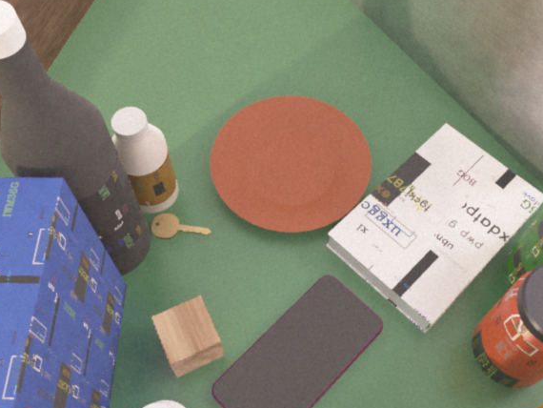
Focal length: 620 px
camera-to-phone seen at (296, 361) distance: 0.555 m
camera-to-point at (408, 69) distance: 0.725 m
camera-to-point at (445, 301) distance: 0.559 m
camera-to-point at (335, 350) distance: 0.559 m
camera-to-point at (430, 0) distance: 0.648 m
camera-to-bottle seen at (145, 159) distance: 0.559 m
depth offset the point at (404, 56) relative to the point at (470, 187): 0.118 m
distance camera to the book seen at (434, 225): 0.596 m
